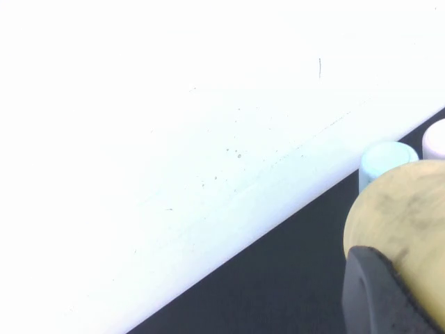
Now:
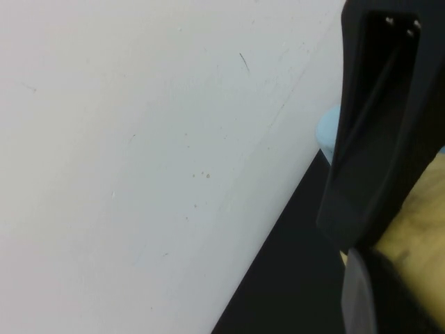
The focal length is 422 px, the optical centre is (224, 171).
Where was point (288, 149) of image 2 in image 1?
[323, 165]
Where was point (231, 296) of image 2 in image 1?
[212, 273]
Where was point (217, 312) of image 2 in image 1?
[194, 282]
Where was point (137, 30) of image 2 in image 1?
out of view
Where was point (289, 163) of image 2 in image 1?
[318, 179]
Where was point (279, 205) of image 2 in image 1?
[291, 212]
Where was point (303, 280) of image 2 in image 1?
[287, 287]
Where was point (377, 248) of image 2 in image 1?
on the gripper
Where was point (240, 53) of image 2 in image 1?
[324, 59]
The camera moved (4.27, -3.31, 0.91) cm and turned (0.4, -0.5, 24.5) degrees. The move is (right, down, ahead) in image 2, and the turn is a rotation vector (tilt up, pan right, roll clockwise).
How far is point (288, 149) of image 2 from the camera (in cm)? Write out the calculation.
In image 1: (323, 165)
Lens distortion: small
Without the rotation = (323, 165) rotated by (-0.4, 0.5, -24.5) degrees = (316, 126)
Parallax in x = 316 - 288 = 28 px
Pixels from centre = 316 - 224 = 92 px
Depth = (focal length * move right - pixels from centre * move ahead) / parallax = (422 * 4.27 - 92 * 0.91) / 28 = (1801.94 - 83.72) / 28 = 1718.22 / 28 = 61.4 cm
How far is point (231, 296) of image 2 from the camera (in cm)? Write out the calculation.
In image 1: (212, 273)
Lens distortion: small
Without the rotation = (212, 273) rotated by (-0.4, 0.5, -24.5) degrees = (260, 271)
Parallax in x = 260 - 231 = 29 px
Pixels from centre = 260 - 224 = 36 px
Depth = (focal length * move right - pixels from centre * move ahead) / parallax = (422 * 4.27 - 36 * 0.91) / 29 = (1801.94 - 32.76) / 29 = 1769.18 / 29 = 61.0 cm
